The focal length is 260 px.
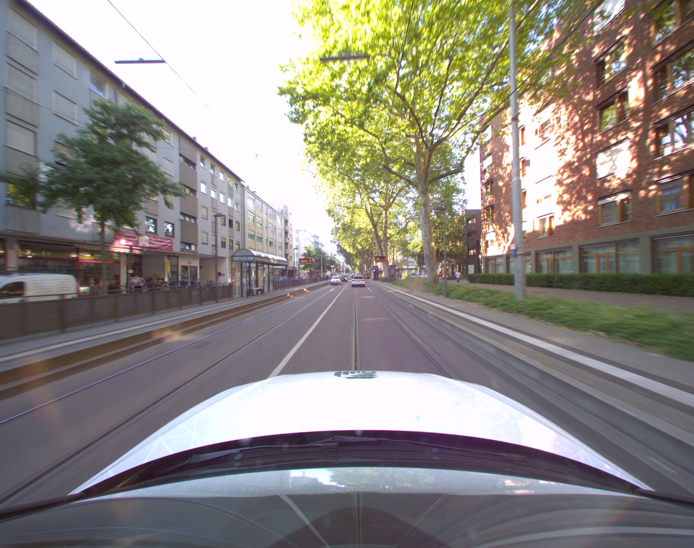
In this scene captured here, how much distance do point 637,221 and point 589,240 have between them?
318cm

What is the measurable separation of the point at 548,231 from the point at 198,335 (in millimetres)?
25874

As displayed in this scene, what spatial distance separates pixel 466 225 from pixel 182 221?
1841 inches

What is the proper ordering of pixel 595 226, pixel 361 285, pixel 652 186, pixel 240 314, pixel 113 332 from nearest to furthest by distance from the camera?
pixel 113 332
pixel 240 314
pixel 652 186
pixel 595 226
pixel 361 285

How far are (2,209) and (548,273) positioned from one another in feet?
106

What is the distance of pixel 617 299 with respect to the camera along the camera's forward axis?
39.3ft

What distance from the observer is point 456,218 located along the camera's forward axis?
48.7 metres

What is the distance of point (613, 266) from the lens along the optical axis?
16979 mm

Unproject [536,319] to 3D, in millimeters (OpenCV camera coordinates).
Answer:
(4621, 1171, 6486)

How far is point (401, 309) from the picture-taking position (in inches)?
427

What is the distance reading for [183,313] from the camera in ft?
30.3

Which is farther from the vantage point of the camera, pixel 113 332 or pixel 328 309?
pixel 328 309

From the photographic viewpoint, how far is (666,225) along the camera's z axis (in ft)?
44.7

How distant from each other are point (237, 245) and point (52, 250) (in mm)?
20910

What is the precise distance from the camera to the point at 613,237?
1644cm

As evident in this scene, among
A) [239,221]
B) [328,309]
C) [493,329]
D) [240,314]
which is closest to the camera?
[493,329]

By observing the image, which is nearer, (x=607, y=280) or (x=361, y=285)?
(x=607, y=280)

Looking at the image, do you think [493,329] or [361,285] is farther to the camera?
[361,285]

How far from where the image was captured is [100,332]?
20.2 feet

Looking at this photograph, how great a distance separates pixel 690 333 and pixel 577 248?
1943 cm

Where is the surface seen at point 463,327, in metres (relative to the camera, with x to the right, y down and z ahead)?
(2.42, 1.17, 5.62)

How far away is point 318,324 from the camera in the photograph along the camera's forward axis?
8.01 m

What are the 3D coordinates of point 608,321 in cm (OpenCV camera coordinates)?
(469, 88, 474)
